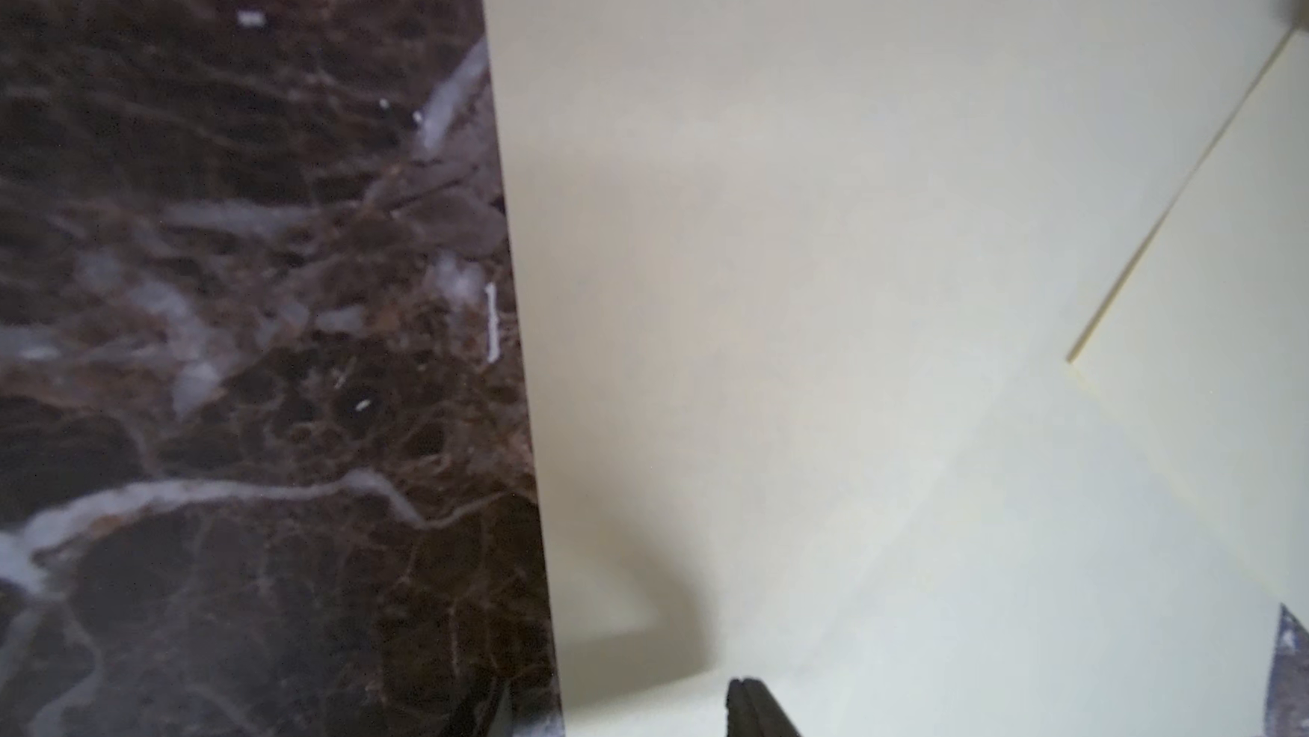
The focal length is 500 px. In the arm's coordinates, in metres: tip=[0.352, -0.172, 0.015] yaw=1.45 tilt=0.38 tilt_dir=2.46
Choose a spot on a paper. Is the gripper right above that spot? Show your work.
Paper: at (1207, 358)
Spot straight below the gripper: (611, 684)
Gap right in the image ≈ 0.141 m
Gap up in the image ≈ 0.059 m
Image right, in the arm's axes = (cos(yaw), sin(yaw)) = (cos(1.45), sin(1.45)) = (0.121, 0.993)
Image up, in the arm's axes = (-sin(yaw), cos(yaw)) = (-0.993, 0.121)
Move = gap right × image right + gap up × image up = 0.141 × (0.121, 0.993) + 0.059 × (-0.993, 0.121) = (-0.042, 0.147) m
Target = tip + move = (0.352, -0.172) + (-0.042, 0.147) = (0.310, -0.025) m
Distance to move = √((-0.042)² + 0.147²) = 0.153 m
Lined up (within 0.02 m)? 0.153 ≥ 0.02, so no
